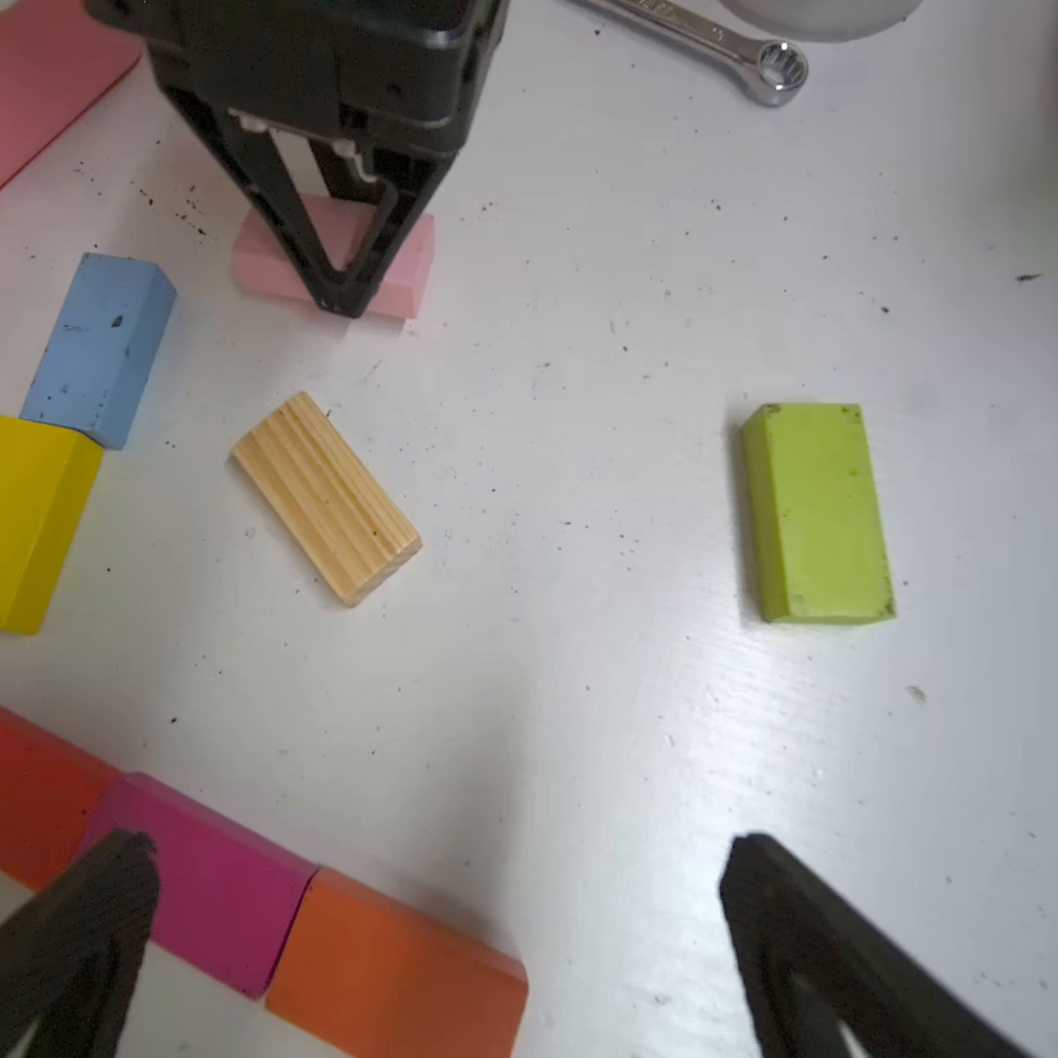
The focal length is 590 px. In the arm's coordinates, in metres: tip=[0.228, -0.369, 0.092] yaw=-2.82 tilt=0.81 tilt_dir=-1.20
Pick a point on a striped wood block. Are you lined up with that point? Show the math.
Striped wood block: pixel (327, 499)
Going straight down, the gripper lands at: (457, 811)
Error right in the picture ≈ -0.037 m
Error up in the picture ≈ 0.081 m
Picture right, in the arm's axes = (cos(yaw), sin(yaw)) = (cos(-2.82), sin(-2.82)) = (-0.949, -0.316)
Picture up, in the arm's axes = (-sin(yaw), cos(yaw)) = (0.316, -0.949)
Move = error right × picture right + error up × picture up = -0.037 × (-0.949, -0.316) + 0.081 × (0.316, -0.949) = (0.061, -0.065) m
Goal = tip + move = (0.228, -0.369) + (0.061, -0.065) = (0.289, -0.434) m
Distance to move = √(0.061² + (-0.065)²) = 0.089 m
Lined up (within 0.02 m)? 0.089 ≥ 0.02, so no
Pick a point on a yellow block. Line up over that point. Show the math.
Yellow block: pixel (12, 523)
Going straight down, the gripper lands at: (457, 811)
Error right in the picture ≈ -0.134 m
Error up in the picture ≈ 0.076 m
Picture right, in the arm's axes = (cos(yaw), sin(yaw)) = (cos(-2.82), sin(-2.82)) = (-0.949, -0.316)
Picture up, in the arm's axes = (-sin(yaw), cos(yaw)) = (0.316, -0.949)
Move = error right × picture right + error up × picture up = -0.134 × (-0.949, -0.316) + 0.076 × (0.316, -0.949) = (0.151, -0.030) m
Goal = tip + move = (0.228, -0.369) + (0.151, -0.030) = (0.379, -0.399) m
Distance to move = √(0.151² + (-0.030)²) = 0.154 m
Lined up before the move (within 0.02 m)? 0.154 ≥ 0.02, so no
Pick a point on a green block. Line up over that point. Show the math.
Green block: pixel (818, 513)
Going straight down, the gripper lands at: (457, 811)
Error right in the picture ≈ 0.103 m
Error up in the picture ≈ 0.073 m
Picture right, in the arm's axes = (cos(yaw), sin(yaw)) = (cos(-2.82), sin(-2.82)) = (-0.949, -0.316)
Picture up, in the arm's axes = (-sin(yaw), cos(yaw)) = (0.316, -0.949)
Move = error right × picture right + error up × picture up = 0.103 × (-0.949, -0.316) + 0.073 × (0.316, -0.949) = (-0.075, -0.102) m
Goal = tip + move = (0.228, -0.369) + (-0.075, -0.102) = (0.153, -0.471) m
Distance to move = √((-0.075)² + (-0.102)²) = 0.127 m
Lined up before the move (within 0.02 m)? 0.127 ≥ 0.02, so no
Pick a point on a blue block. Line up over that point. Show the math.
Blue block: pixel (100, 348)
Going straight down, the gripper lands at: (457, 811)
Error right in the picture ≈ -0.114 m
Error up in the picture ≈ 0.132 m
Picture right, in the arm's axes = (cos(yaw), sin(yaw)) = (cos(-2.82), sin(-2.82)) = (-0.949, -0.316)
Picture up, in the arm's axes = (-sin(yaw), cos(yaw)) = (0.316, -0.949)
Move = error right × picture right + error up × picture up = -0.114 × (-0.949, -0.316) + 0.132 × (0.316, -0.949) = (0.150, -0.089) m
Goal = tip + move = (0.228, -0.369) + (0.150, -0.089) = (0.378, -0.458) m
Distance to move = √(0.150² + (-0.089)²) = 0.174 m
Lined up before the move (within 0.02 m)? 0.174 ≥ 0.02, so no
